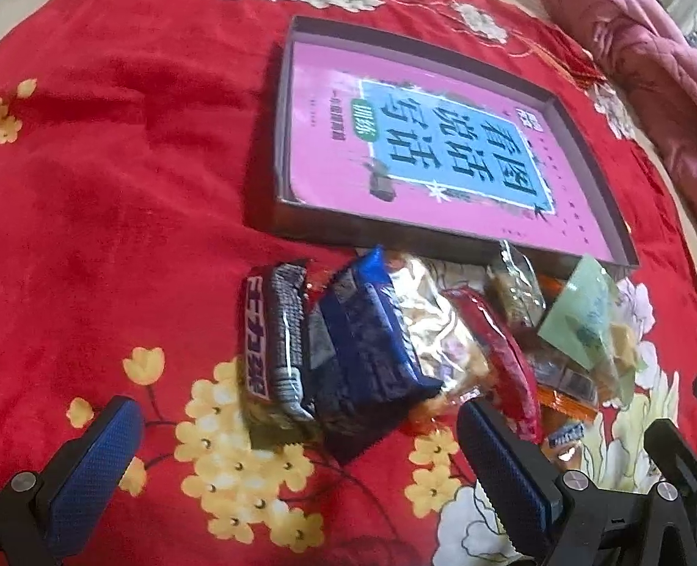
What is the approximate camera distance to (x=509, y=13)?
467mm

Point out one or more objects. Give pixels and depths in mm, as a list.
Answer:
- black bar (275,337): 146 mm
- dark blue packet (366,350): 140 mm
- shallow grey box (440,240): 204 mm
- red floral blanket (79,215): 162 mm

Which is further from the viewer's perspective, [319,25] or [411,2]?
[411,2]

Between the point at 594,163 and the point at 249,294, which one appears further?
the point at 594,163

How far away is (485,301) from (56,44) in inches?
15.34

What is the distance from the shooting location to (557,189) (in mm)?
303

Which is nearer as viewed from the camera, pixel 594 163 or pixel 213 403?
pixel 213 403

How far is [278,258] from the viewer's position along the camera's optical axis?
7.40 inches

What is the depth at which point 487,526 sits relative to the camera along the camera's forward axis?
0.519ft

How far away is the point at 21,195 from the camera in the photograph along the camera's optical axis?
15.6 centimetres

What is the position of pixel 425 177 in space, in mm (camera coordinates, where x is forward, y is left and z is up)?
(252, -55, 73)

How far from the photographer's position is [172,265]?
0.167 meters

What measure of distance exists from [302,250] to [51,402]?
0.149 m

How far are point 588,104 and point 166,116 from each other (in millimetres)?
553

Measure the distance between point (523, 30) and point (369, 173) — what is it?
1.601 feet

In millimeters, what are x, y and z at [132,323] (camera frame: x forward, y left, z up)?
(152, 98, -18)

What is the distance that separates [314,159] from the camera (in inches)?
9.03

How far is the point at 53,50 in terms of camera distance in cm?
19.7
